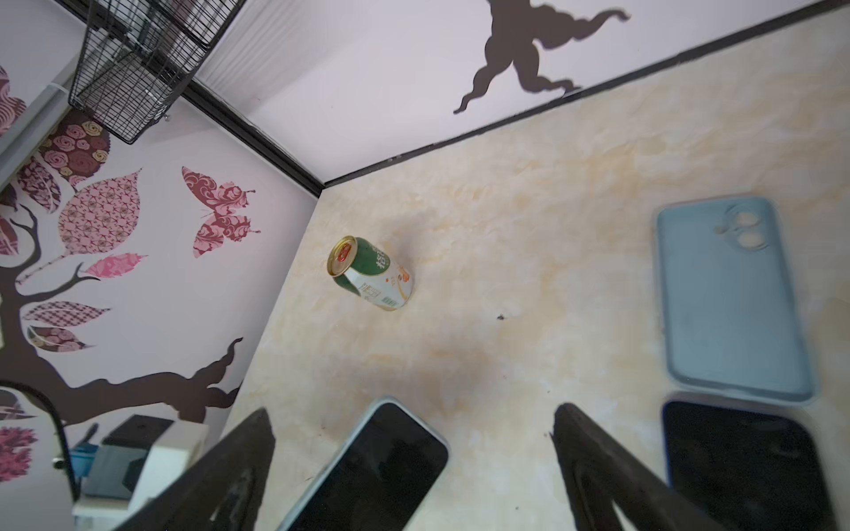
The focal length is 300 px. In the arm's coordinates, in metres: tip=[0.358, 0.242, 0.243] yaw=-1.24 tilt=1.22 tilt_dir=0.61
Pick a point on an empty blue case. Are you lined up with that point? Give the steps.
Empty blue case: pixel (730, 298)
Where the gripper would land if it went straight down: (585, 473)
Error right in the picture ≈ 0.138 m
Error up in the picture ≈ 0.101 m
Picture right, in the arm's axes = (cos(yaw), sin(yaw)) = (cos(-1.24), sin(-1.24)) = (0.325, -0.946)
Picture up, in the arm's axes = (-sin(yaw), cos(yaw)) = (0.946, 0.325)
Move = error right * picture right + error up * picture up = 0.138 * (0.325, -0.946) + 0.101 * (0.946, 0.325) = (0.140, -0.098) m
Target = tip + move = (0.358, 0.242) + (0.140, -0.098) = (0.498, 0.144) m
Length of the move = sqrt(0.140^2 + (-0.098)^2) = 0.171 m
Lined up (within 0.02 m)? 0.171 >= 0.02, so no
